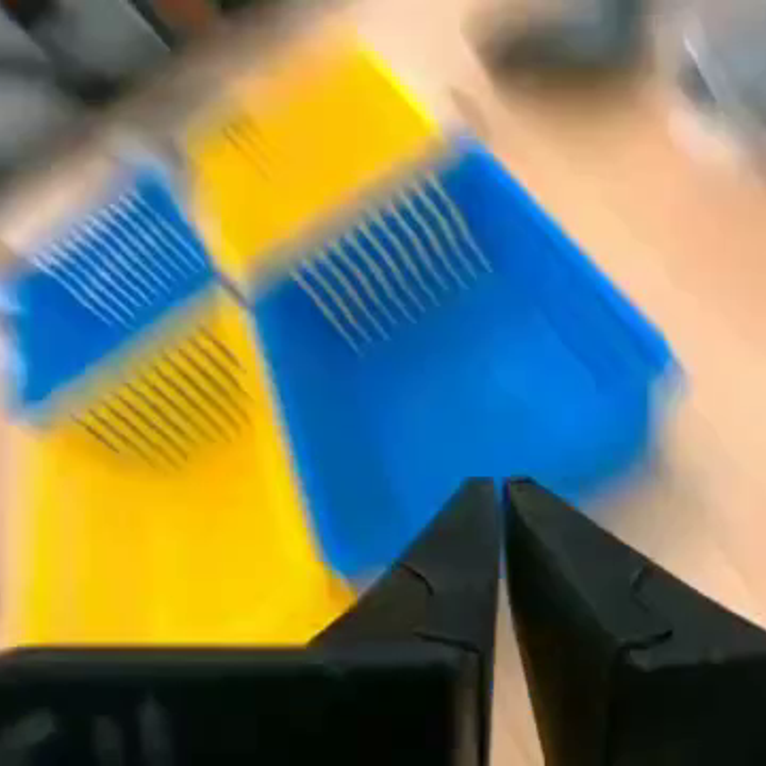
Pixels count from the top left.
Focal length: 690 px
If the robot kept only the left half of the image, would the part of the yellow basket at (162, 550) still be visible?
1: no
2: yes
2
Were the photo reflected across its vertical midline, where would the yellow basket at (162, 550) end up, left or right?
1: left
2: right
2
